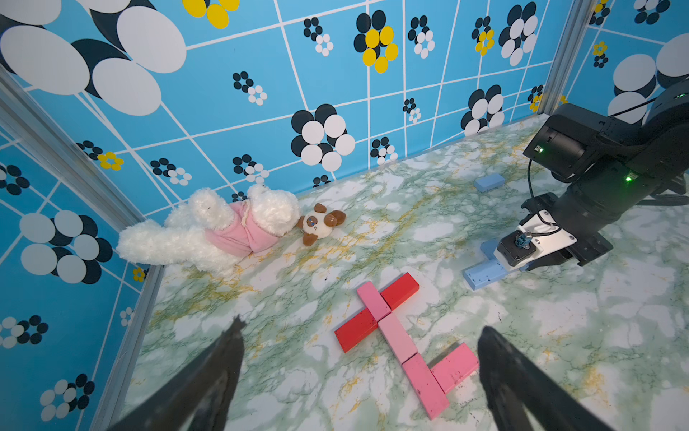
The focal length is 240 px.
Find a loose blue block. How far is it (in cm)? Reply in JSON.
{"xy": [489, 182], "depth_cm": 55.7}
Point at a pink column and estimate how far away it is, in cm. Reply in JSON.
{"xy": [397, 338], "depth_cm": 35.0}
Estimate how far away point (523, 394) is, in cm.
7.0
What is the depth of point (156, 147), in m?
0.496
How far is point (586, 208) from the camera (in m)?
0.297
